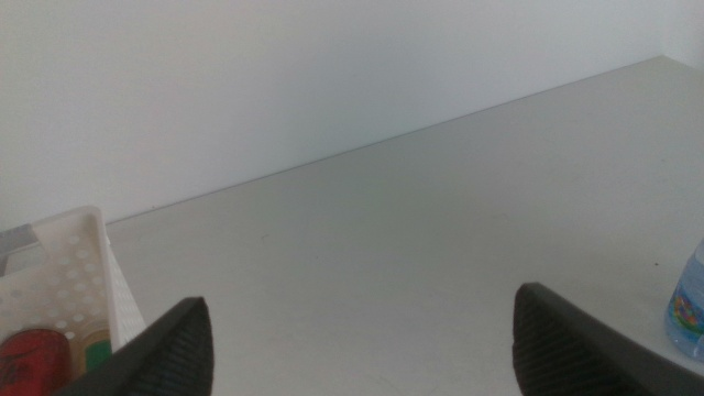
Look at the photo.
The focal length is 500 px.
Question: Please give the horizontal and the vertical move that line up the jaws with the red can seen at (35, 352). No need to be exact.
Answer: 11 inches left, 8 inches down

Question: Report the distance the red can seen at (35, 352) lies ahead of the fingertips along the gripper's heading. No need to be exact.
Answer: 10 inches

Question: I need the approach-axis distance from the fingertips to the bottle seen at (685, 307). No need to be exact.
Answer: 9 inches

Question: Does the bottle seen at (685, 307) lie left or right of the jaws?
Answer: right

